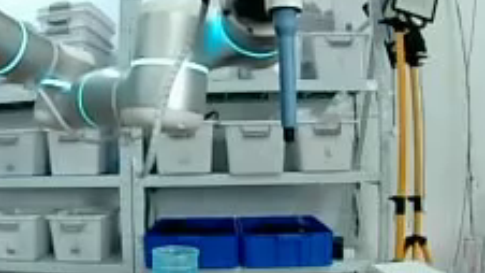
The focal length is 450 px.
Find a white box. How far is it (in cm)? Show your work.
Location: (80, 231)
Edge pixels: (52, 235), (112, 235)
Size in the image = 112 − 52 = 60 px
True size ≈ 29.6 cm
Depth = focal length × true size / size in the image = 450 × 29.6 / 60 = 222.0 cm
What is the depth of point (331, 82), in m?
1.955
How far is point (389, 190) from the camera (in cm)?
194.8
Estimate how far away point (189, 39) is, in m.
0.532
